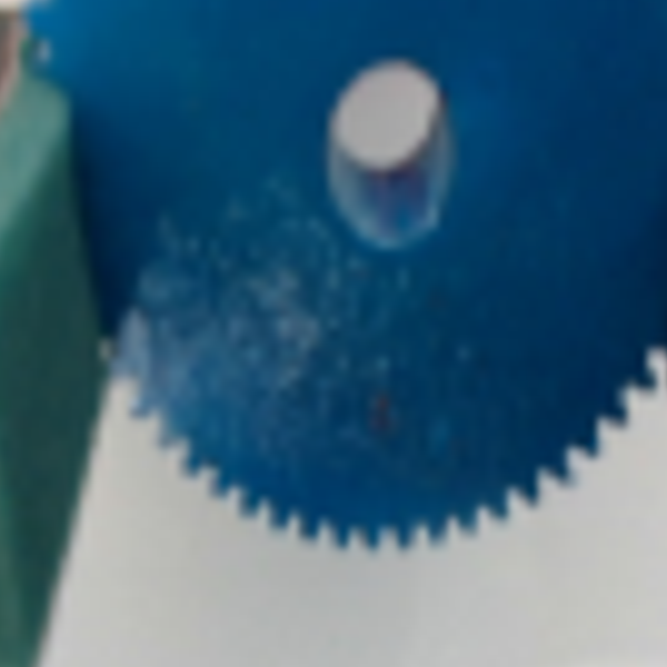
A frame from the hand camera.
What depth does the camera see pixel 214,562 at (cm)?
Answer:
about 22.0 centimeters
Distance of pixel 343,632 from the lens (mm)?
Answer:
about 228 millimeters
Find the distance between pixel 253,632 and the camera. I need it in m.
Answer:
about 0.226 meters
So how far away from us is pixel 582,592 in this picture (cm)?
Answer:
about 23.0 centimeters
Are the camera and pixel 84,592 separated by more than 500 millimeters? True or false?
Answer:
false
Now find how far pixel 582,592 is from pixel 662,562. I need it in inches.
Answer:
about 1.1 inches
